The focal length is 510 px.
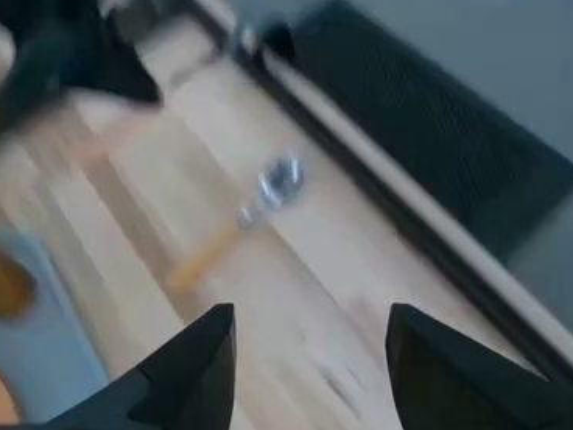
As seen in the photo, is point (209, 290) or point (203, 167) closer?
point (209, 290)

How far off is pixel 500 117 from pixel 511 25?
100.9 cm

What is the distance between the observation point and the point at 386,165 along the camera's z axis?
538mm

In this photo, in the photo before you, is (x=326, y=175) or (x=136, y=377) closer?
(x=136, y=377)

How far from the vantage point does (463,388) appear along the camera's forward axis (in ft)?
0.238

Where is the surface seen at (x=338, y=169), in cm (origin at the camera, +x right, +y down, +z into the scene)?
(5.6, -4.9, 55.3)

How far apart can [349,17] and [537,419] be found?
104.1cm

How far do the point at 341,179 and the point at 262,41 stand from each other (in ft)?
0.646

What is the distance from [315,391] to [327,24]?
77.4 centimetres

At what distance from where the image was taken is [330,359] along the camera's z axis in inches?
18.30

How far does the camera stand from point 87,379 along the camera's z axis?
1.571 ft

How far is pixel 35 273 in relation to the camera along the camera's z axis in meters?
0.535

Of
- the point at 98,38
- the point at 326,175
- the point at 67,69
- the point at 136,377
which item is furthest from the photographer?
the point at 326,175

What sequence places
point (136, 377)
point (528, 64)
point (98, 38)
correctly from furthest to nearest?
point (528, 64), point (98, 38), point (136, 377)

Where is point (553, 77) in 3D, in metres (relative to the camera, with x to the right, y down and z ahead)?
(0.817, -0.420, 1.597)

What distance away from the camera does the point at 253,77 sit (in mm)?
620

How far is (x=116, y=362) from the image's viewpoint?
48.5cm

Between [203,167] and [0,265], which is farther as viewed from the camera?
[203,167]

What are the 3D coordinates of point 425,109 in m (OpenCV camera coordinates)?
(0.241, -0.181, 0.898)

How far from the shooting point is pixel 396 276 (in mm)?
492

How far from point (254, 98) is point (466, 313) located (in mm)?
338

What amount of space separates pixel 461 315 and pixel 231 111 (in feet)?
1.122

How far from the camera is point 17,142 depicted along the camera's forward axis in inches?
24.57
